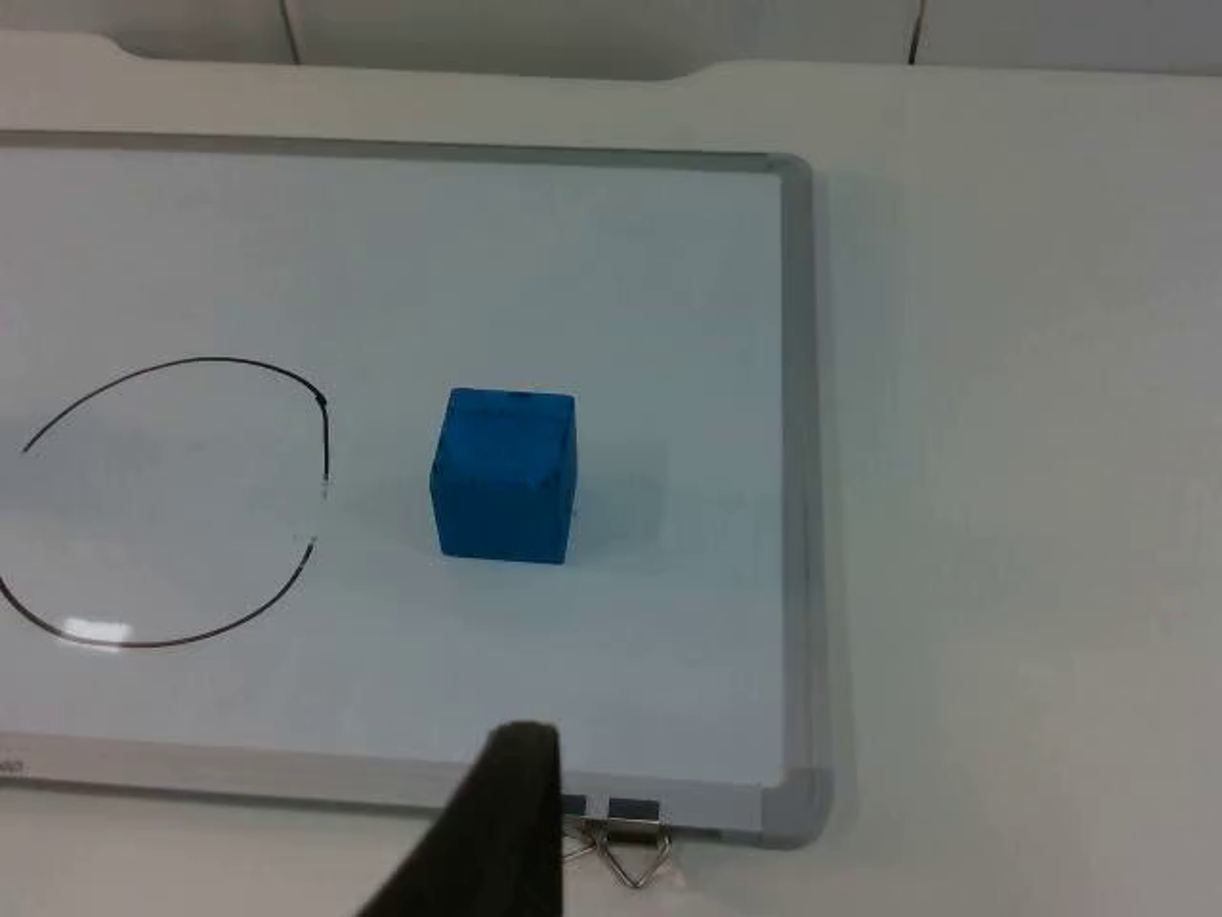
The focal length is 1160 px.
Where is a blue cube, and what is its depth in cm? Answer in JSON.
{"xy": [506, 476], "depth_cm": 43.4}
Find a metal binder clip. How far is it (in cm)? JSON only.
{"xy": [631, 841], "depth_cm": 39.7}
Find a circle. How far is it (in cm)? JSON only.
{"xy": [155, 505], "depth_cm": 49.5}
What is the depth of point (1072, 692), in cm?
43.2
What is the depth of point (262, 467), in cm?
50.8
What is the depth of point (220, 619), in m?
0.457
